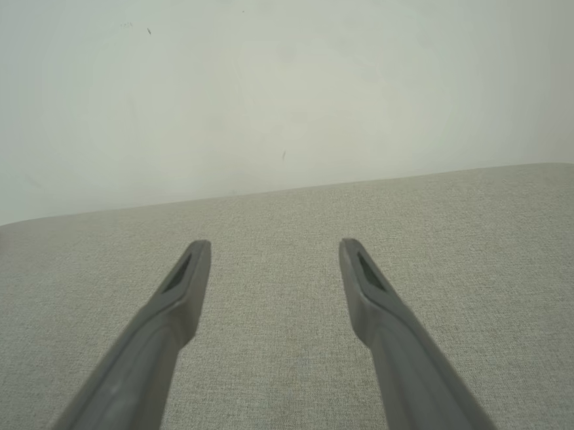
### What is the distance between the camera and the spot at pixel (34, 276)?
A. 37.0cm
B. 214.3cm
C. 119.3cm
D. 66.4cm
A.

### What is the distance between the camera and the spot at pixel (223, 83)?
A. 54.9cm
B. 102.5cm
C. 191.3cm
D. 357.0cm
A.

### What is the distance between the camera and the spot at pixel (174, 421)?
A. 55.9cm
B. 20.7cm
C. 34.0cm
B.

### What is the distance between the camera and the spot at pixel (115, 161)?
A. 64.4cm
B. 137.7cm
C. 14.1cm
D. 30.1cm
A.

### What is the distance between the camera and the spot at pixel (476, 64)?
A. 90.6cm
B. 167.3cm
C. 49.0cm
C.

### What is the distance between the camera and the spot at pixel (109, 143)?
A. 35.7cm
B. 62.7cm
B.

